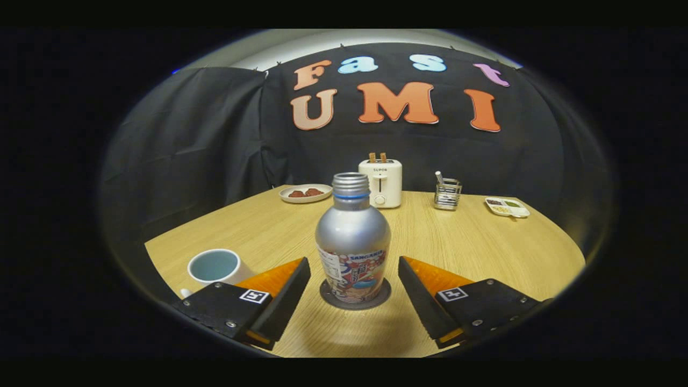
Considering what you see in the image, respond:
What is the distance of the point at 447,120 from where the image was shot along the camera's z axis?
1.888 ft

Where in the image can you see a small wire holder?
[446,193]

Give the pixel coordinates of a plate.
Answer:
(306,193)

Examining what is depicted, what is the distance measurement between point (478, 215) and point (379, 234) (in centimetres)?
39.7

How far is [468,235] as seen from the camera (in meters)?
0.30

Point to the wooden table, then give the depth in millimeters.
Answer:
(472, 246), 252 millimeters

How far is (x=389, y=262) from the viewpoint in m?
0.24

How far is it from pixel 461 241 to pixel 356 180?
0.27m

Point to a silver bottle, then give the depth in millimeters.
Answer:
(352,242), 116 millimeters

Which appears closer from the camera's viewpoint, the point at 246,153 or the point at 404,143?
the point at 404,143

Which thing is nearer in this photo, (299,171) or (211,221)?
(211,221)

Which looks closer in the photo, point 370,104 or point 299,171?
point 370,104

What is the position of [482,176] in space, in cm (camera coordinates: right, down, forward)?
(52.1, -13.1, 60.9)

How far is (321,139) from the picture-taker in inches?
33.43

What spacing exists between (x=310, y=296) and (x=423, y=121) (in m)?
0.79

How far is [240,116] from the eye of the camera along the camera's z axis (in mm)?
796

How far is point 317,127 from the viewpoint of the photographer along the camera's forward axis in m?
0.83

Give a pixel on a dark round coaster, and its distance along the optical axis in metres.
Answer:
(356, 301), 0.155 metres

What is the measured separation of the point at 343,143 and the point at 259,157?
2.055 ft

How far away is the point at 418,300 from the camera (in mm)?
85

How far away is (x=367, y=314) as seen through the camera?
13.8 centimetres

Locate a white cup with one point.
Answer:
[215, 267]

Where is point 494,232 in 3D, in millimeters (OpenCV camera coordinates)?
(288, 87, 287)
